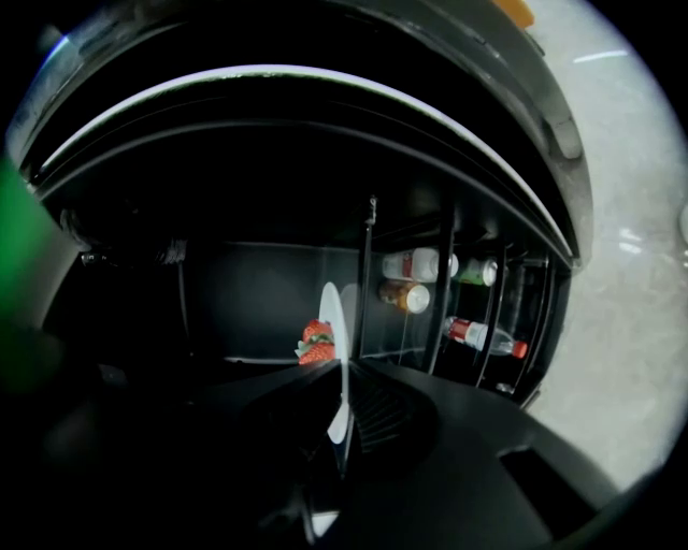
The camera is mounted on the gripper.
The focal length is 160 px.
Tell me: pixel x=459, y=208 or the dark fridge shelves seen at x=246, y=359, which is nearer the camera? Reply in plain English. Pixel x=459, y=208, by the look of it.
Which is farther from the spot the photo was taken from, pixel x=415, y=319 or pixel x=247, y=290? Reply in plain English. The more distant is pixel x=415, y=319.
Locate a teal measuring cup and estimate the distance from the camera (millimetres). I can't spot any teal measuring cup.
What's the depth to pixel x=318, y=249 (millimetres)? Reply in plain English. Around 327 mm.
